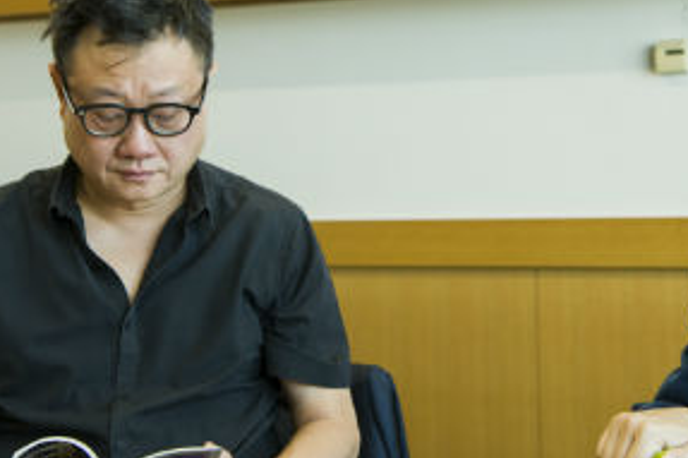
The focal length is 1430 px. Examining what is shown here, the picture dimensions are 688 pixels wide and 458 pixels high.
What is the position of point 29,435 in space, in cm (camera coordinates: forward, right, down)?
(219, -46, 30)

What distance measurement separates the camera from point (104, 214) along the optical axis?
7.43ft

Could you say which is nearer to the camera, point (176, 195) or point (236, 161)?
point (176, 195)

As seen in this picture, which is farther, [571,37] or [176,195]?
[571,37]

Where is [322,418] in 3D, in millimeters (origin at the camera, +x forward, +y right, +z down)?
(2164, -30, 279)

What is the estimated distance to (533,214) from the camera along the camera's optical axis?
4317 mm

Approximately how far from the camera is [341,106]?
183 inches

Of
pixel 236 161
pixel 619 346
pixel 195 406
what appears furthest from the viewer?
pixel 236 161

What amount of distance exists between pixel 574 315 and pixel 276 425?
6.84 feet

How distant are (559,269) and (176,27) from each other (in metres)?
2.29

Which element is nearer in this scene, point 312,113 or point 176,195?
point 176,195

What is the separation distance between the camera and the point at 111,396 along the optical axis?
216 centimetres

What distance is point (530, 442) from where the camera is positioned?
4266 millimetres

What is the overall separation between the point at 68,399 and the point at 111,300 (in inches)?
6.0

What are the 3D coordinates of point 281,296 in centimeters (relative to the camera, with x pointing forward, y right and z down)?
(223, -9, 10)

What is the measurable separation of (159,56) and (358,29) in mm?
2525

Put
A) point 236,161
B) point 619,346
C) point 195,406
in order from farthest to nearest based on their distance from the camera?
point 236,161 → point 619,346 → point 195,406

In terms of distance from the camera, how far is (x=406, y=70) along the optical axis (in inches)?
178

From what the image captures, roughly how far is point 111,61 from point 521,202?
2391 mm

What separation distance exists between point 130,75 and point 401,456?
0.69m

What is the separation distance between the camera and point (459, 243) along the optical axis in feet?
14.3

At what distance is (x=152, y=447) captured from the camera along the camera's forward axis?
7.05 ft

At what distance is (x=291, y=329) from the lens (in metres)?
2.21
